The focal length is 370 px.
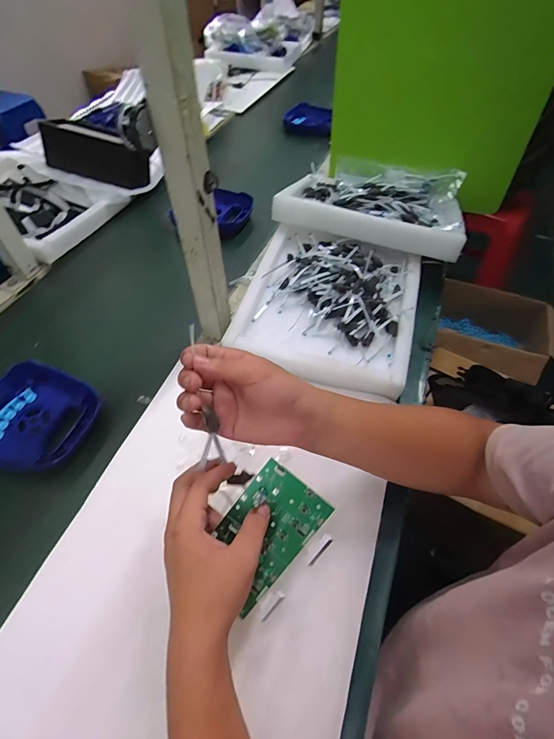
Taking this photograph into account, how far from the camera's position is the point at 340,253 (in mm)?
706

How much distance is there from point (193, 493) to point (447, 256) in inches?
22.94

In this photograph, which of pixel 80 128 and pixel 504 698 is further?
pixel 80 128

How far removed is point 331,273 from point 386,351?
0.560 feet

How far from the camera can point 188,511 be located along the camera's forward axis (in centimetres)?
33.1

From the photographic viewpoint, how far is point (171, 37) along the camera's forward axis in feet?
1.101

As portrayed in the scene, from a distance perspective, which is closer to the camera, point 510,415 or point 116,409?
point 510,415

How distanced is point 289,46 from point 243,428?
1678 mm

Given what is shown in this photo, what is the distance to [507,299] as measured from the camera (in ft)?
4.635

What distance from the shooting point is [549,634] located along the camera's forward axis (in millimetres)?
245

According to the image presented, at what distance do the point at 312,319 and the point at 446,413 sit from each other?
0.887ft

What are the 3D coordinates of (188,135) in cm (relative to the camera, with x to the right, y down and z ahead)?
(-9.5, -25.4, 40.2)

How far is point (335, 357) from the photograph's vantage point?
0.594 m

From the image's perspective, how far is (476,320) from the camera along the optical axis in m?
1.514

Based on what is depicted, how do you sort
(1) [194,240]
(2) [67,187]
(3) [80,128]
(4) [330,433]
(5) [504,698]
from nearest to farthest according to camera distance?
(5) [504,698]
(4) [330,433]
(1) [194,240]
(3) [80,128]
(2) [67,187]

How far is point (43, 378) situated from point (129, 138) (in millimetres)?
395

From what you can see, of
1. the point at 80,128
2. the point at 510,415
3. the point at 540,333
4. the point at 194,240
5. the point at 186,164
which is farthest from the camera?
the point at 540,333

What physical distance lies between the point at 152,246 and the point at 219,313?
1.030ft

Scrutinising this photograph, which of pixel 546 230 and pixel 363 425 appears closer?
pixel 363 425

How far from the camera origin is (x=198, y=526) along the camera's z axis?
32.6cm

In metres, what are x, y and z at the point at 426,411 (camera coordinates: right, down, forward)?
(0.177, 0.050, 0.440)

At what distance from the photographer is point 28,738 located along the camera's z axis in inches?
13.81

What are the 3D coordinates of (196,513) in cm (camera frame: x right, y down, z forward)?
(-7.2, 12.9, 33.4)
